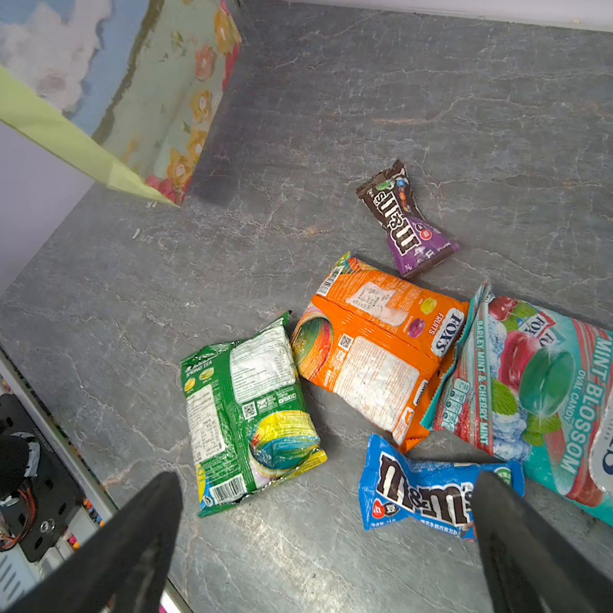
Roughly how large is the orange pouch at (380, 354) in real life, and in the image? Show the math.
Real size: about 13.8 cm
Edge pixels: (300, 320), (441, 380)
Apparent size = sqrt((441 - 300)^2 + (380 - 320)^2) = 153 px
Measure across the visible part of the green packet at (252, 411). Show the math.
Real size: about 11.4 cm
Edge pixels: (189, 428), (303, 399)
Apparent size = sqrt((303 - 189)^2 + (428 - 399)^2) = 118 px
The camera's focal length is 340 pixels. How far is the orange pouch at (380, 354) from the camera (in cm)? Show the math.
Depth = focal length * real size / apparent size = 340 * 13.8 / 153 = 30.7 cm
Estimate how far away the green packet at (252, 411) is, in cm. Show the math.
Depth = focal length * real size / apparent size = 340 * 11.4 / 118 = 32.8 cm
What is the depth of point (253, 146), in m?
0.50
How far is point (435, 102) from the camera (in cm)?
43.3
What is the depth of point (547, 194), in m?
0.35
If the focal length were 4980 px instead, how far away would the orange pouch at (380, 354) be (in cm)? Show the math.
Depth = focal length * real size / apparent size = 4980 * 13.8 / 153 = 449.2 cm
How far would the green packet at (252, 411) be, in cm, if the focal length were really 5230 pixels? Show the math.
Depth = focal length * real size / apparent size = 5230 * 11.4 / 118 = 505.3 cm
